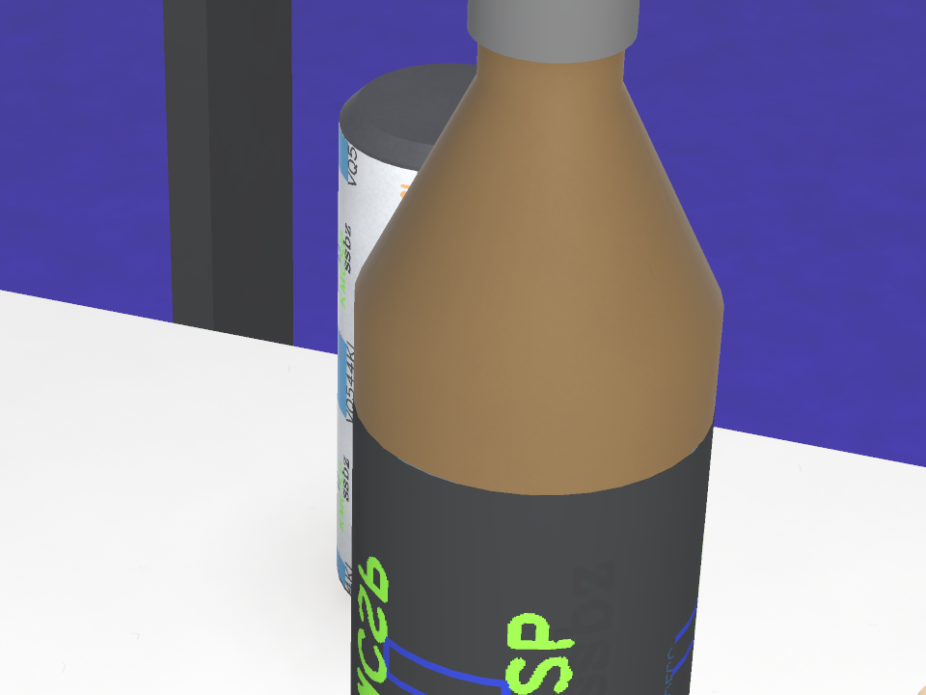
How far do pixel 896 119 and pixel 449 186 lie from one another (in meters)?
2.334

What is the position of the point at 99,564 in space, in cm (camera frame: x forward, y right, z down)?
(67.0, -9.3, 5.6)

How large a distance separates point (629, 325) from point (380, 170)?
0.141m

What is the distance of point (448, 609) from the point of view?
48.4cm

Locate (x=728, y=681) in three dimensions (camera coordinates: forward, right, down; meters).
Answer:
(0.635, 0.065, 0.081)

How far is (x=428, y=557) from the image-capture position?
0.480 m

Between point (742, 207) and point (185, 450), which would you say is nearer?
point (185, 450)

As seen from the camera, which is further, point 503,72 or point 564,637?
point 564,637

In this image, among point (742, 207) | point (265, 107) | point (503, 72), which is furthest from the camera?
point (742, 207)

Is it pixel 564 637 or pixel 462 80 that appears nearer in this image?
pixel 564 637

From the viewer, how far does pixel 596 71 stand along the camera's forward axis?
1.478 feet

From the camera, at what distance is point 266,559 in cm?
67.4

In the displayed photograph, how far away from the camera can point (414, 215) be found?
1.535 feet

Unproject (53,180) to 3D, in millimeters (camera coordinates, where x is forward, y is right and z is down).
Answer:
(2563, -403, -165)

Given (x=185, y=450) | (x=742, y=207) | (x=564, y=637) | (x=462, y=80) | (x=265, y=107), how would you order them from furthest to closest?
1. (x=742, y=207)
2. (x=265, y=107)
3. (x=185, y=450)
4. (x=462, y=80)
5. (x=564, y=637)

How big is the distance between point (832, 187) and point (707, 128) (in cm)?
17.2

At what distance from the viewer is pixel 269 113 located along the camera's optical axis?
180.3 cm

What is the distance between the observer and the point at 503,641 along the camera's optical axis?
1.585 feet

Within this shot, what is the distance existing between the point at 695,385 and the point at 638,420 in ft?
0.049

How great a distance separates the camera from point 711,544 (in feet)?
2.248

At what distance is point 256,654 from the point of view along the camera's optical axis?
639mm

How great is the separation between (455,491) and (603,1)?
93mm
